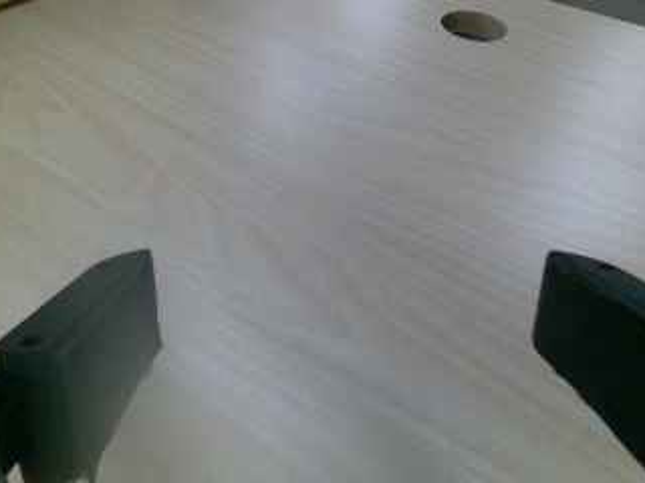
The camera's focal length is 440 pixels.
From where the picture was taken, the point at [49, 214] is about 198 millimeters away.
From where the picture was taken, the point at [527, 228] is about 209 millimeters away.
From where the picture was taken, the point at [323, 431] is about 147 millimeters away.
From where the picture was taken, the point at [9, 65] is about 272 millimeters away.
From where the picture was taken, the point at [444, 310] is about 179 millimeters away.
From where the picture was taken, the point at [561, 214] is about 216 millimeters away.
